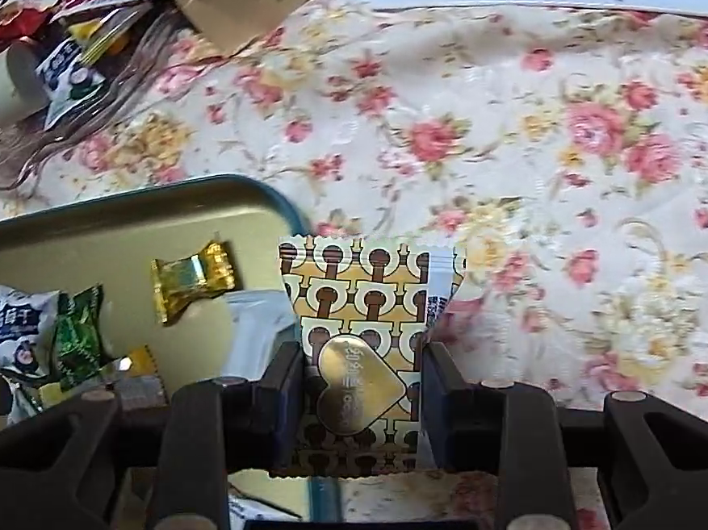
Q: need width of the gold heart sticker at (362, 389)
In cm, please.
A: About 2.0 cm
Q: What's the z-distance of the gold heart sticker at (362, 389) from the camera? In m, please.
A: About 0.132 m
